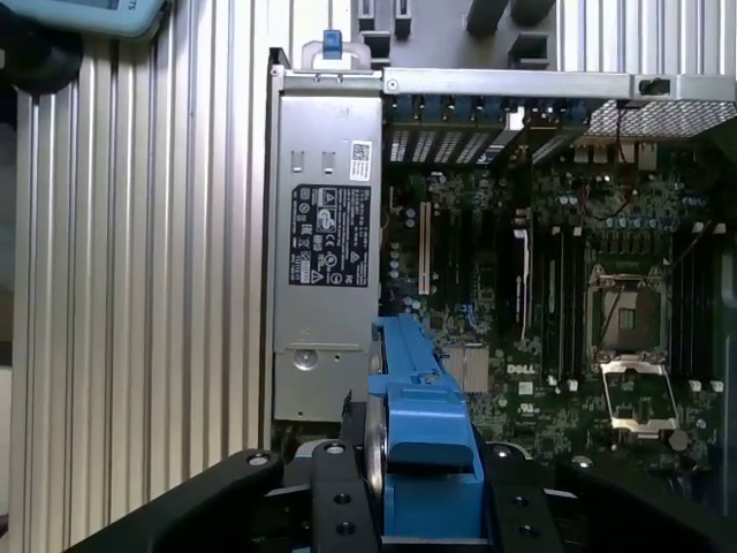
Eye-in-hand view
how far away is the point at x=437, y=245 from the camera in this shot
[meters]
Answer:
0.433 meters
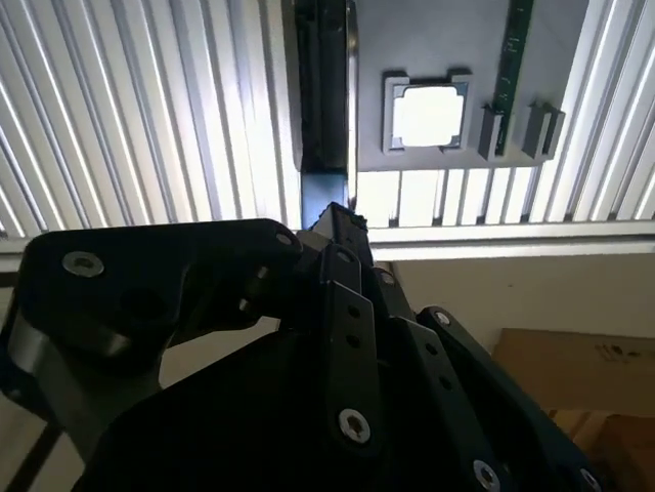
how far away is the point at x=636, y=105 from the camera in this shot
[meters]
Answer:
0.312 meters
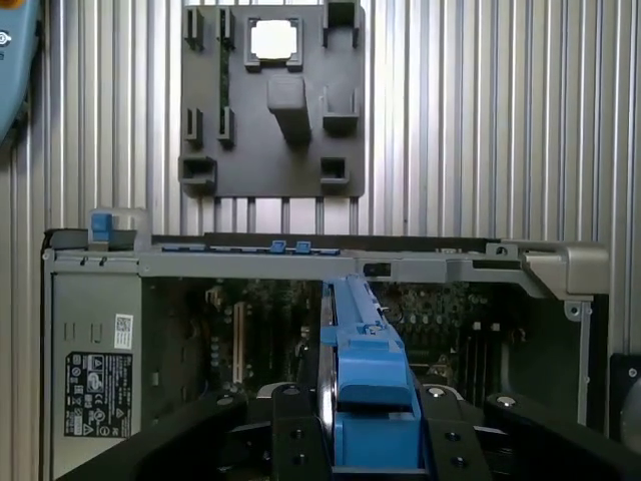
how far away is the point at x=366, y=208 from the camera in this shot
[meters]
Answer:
0.453 meters
